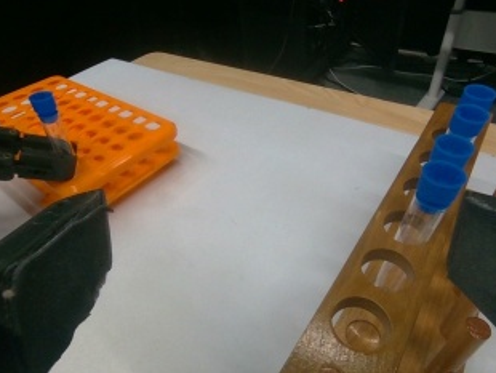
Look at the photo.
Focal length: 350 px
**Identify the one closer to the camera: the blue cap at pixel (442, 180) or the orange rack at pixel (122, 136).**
blue cap

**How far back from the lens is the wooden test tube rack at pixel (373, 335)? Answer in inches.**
7.9

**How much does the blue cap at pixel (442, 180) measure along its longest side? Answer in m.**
0.022

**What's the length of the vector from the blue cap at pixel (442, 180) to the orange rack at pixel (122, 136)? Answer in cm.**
27.5

